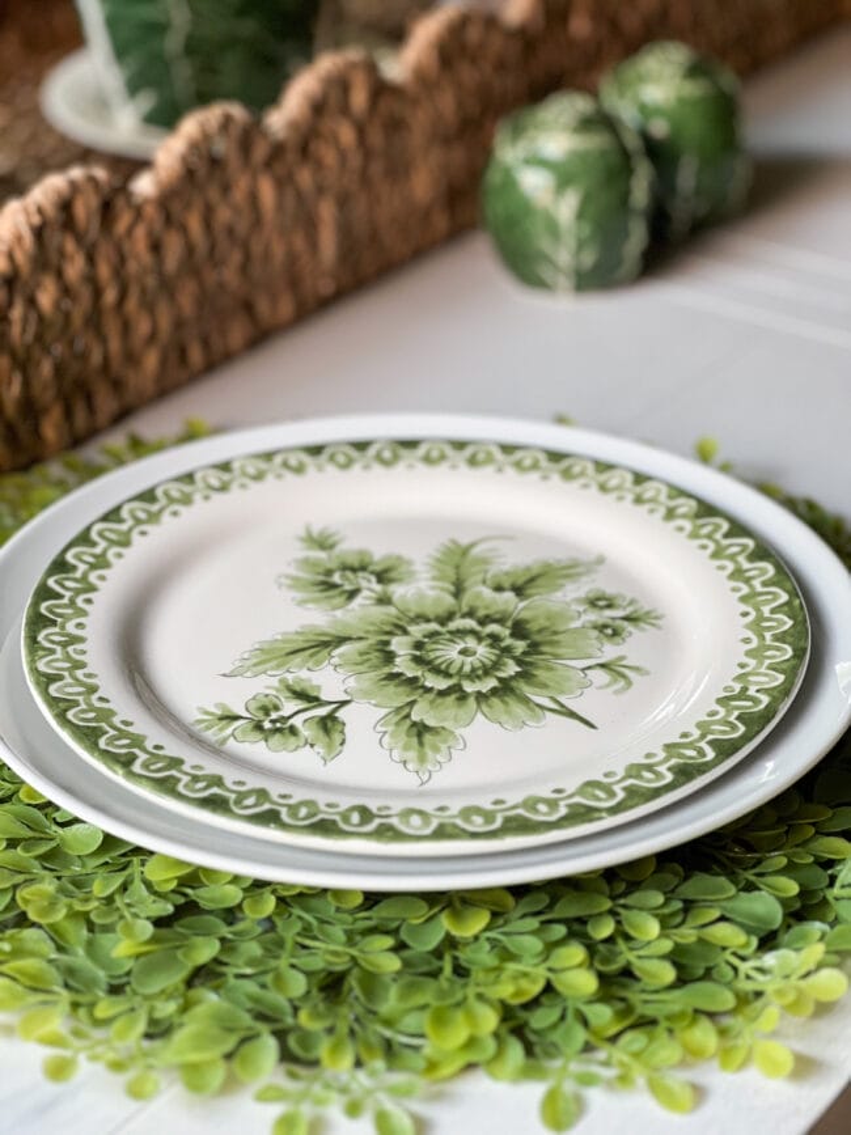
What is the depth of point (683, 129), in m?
0.86
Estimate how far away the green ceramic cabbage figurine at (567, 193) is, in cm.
80.5
